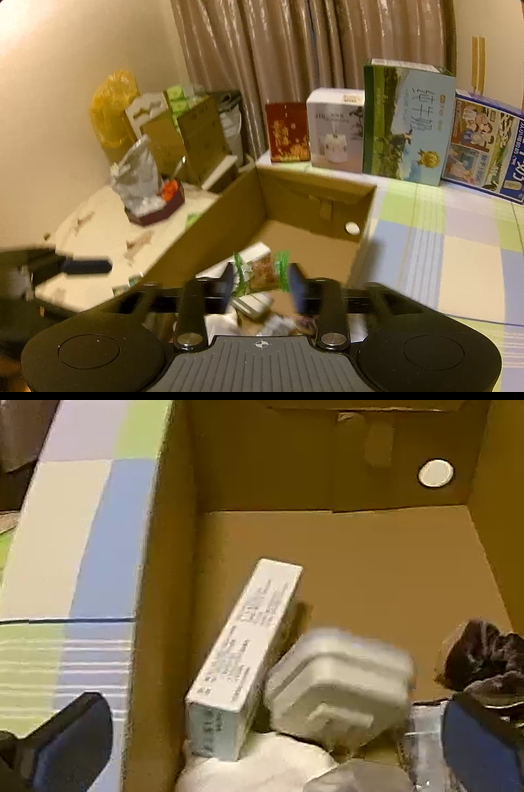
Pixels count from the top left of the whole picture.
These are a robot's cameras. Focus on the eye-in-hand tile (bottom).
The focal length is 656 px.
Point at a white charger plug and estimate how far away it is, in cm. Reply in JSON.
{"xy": [341, 690], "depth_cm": 29.9}
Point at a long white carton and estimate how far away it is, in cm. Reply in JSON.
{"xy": [243, 655], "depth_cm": 32.5}
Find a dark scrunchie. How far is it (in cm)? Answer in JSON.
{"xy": [492, 664], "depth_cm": 35.2}
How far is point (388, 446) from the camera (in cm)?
45.4
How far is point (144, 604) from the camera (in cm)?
26.1
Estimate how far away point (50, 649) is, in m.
0.403
